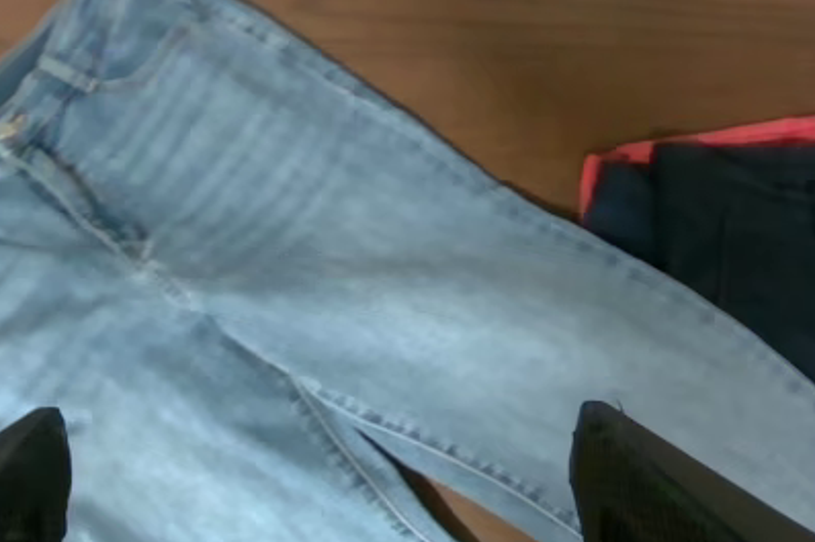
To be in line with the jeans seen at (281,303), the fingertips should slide 2.5 centimetres left.
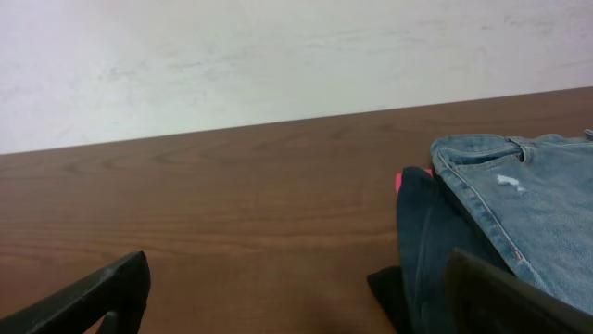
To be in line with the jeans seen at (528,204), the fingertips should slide 20.1 centimetres right.
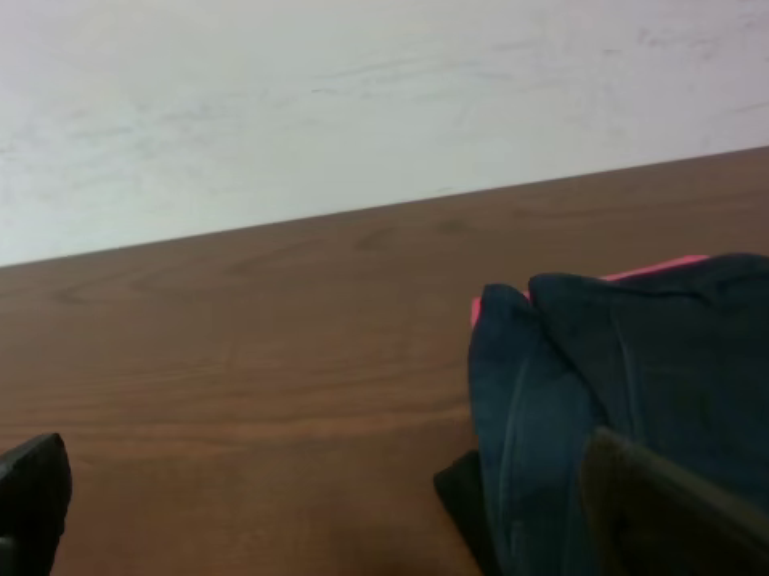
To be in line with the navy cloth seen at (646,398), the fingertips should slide 16.7 centimetres right.
